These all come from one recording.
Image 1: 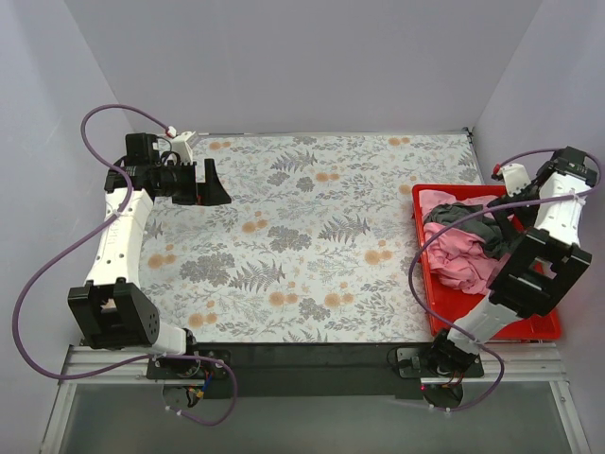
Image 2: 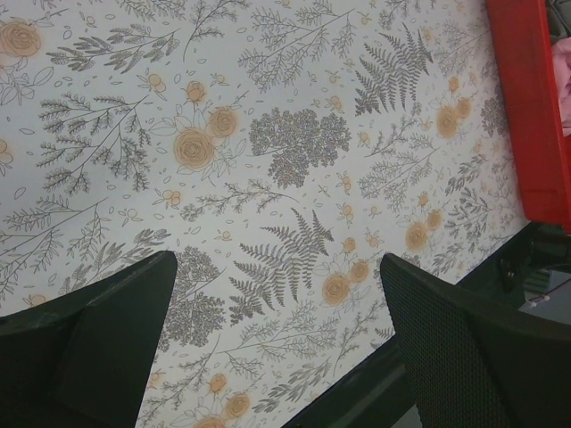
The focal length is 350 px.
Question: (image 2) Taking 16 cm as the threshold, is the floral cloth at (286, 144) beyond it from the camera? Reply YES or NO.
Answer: YES

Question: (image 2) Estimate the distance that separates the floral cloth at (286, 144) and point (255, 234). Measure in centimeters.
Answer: 10.5 cm

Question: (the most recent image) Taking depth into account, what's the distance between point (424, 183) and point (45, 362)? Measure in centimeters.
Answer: 49.4 cm

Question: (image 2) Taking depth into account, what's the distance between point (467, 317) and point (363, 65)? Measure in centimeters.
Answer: 40.8 cm

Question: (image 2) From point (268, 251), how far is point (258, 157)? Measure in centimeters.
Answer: 10.3 cm

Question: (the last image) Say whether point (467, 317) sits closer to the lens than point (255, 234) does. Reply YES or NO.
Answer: YES

